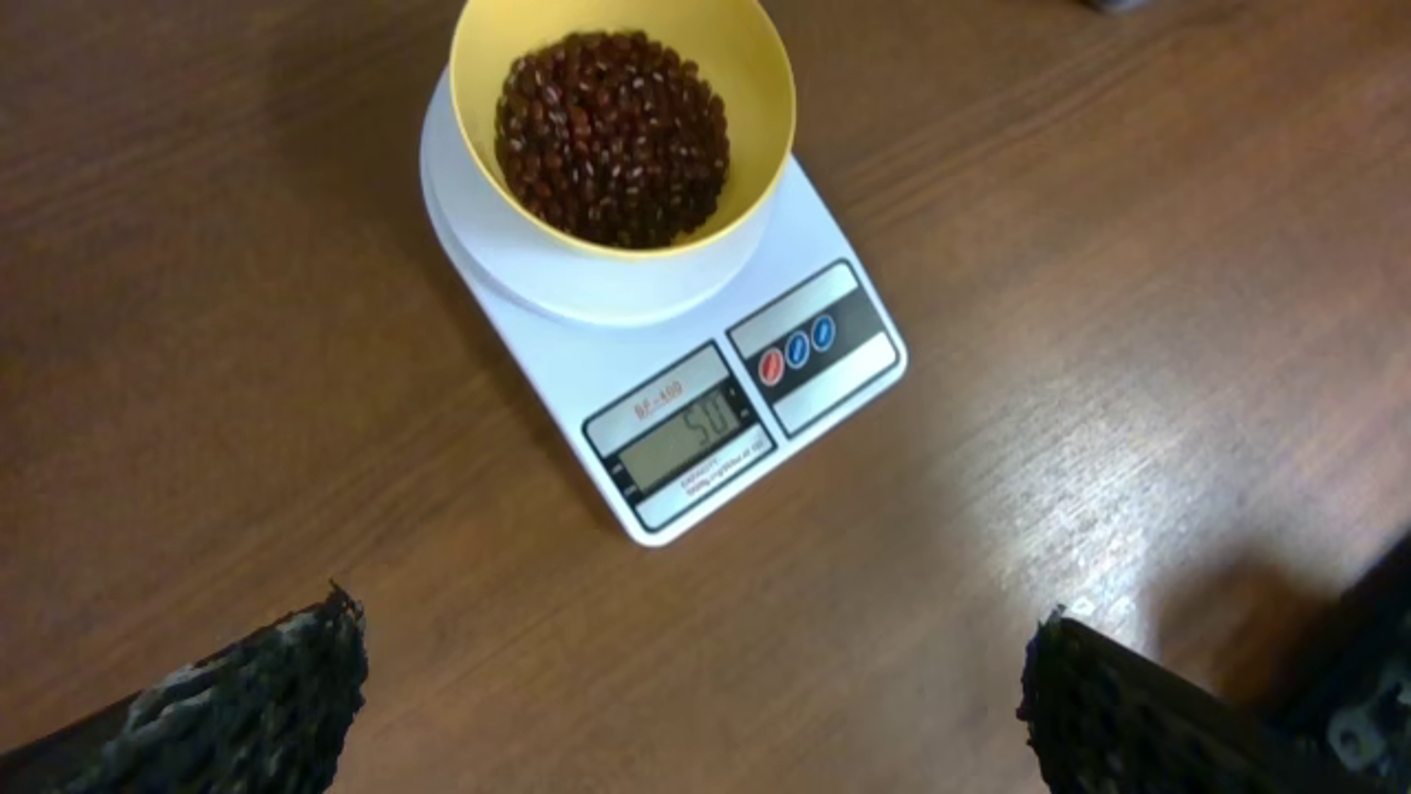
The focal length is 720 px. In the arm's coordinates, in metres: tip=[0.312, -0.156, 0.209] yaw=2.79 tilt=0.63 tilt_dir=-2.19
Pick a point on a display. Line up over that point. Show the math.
Display: at (702, 426)
Spot straight below the gripper: (606, 548)
Error right in the image ~ 0.038 m
Error up in the image ~ 0.052 m
Image right, in the arm's axes = (cos(yaw), sin(yaw)) = (cos(2.79), sin(2.79)) = (-0.939, 0.344)
Image up, in the arm's axes = (-sin(yaw), cos(yaw)) = (-0.344, -0.939)
Move = error right * image right + error up * image up = 0.038 * (-0.939, 0.344) + 0.052 * (-0.344, -0.939) = (-0.054, -0.036) m
Target = tip + move = (0.312, -0.156) + (-0.054, -0.036) = (0.258, -0.192) m
Distance to move = sqrt((-0.054)**2 + (-0.036)**2) = 0.065 m
Lined up to begin with (within 0.02 m)? 0.065 >= 0.02, so no
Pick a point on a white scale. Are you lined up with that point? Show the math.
White scale: at (702, 356)
Spot straight below the gripper: (606, 548)
Error right in the image ~ 0.037 m
Error up in the image ~ 0.082 m
Image right, in the arm's axes = (cos(yaw), sin(yaw)) = (cos(2.79), sin(2.79)) = (-0.939, 0.344)
Image up, in the arm's axes = (-sin(yaw), cos(yaw)) = (-0.344, -0.939)
Move = error right * image right + error up * image up = 0.037 * (-0.939, 0.344) + 0.082 * (-0.344, -0.939) = (-0.063, -0.064) m
Target = tip + move = (0.312, -0.156) + (-0.063, -0.064) = (0.249, -0.220) m
Distance to move = sqrt((-0.063)**2 + (-0.064)**2) = 0.090 m
Lined up (within 0.02 m)? 0.090 >= 0.02, so no
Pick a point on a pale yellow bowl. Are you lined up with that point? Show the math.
Pale yellow bowl: at (741, 40)
Spot straight below the gripper: (606, 548)
Error right in the image ~ 0.042 m
Error up in the image ~ 0.194 m
Image right, in the arm's axes = (cos(yaw), sin(yaw)) = (cos(2.79), sin(2.79)) = (-0.939, 0.344)
Image up, in the arm's axes = (-sin(yaw), cos(yaw)) = (-0.344, -0.939)
Move = error right * image right + error up * image up = 0.042 * (-0.939, 0.344) + 0.194 * (-0.344, -0.939) = (-0.106, -0.168) m
Target = tip + move = (0.312, -0.156) + (-0.106, -0.168) = (0.206, -0.324) m
Distance to move = sqrt((-0.106)**2 + (-0.168)**2) = 0.199 m
Lined up (within 0.02 m)? 0.199 >= 0.02, so no
